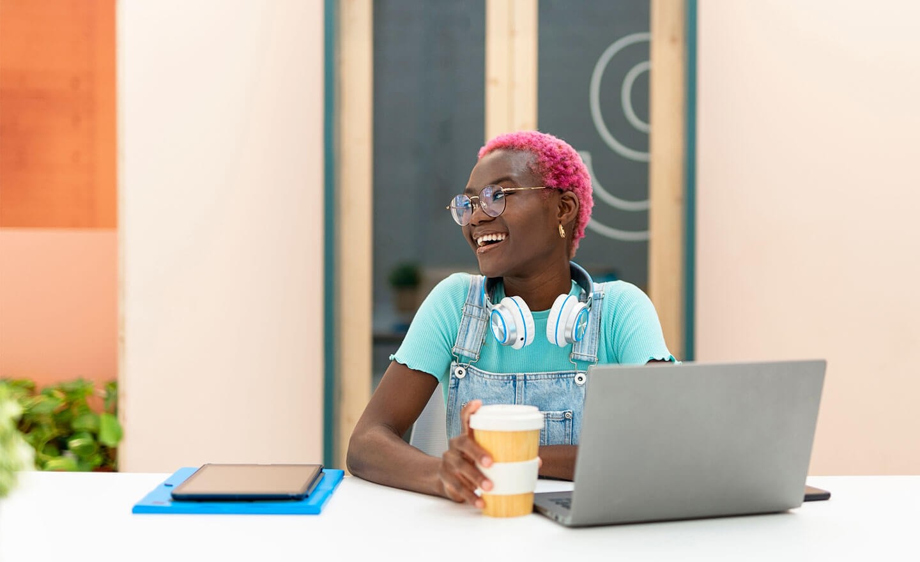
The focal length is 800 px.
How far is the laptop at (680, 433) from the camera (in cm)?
99.8
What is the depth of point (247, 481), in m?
1.194
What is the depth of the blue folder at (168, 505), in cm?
110.8
